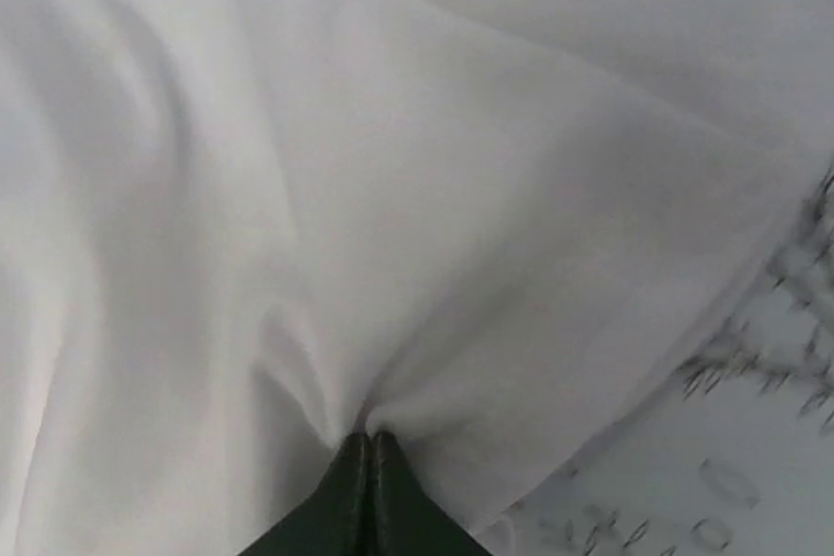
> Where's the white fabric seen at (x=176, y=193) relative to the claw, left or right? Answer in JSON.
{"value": "left"}
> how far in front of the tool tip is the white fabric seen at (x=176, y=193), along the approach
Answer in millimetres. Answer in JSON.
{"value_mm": 48}
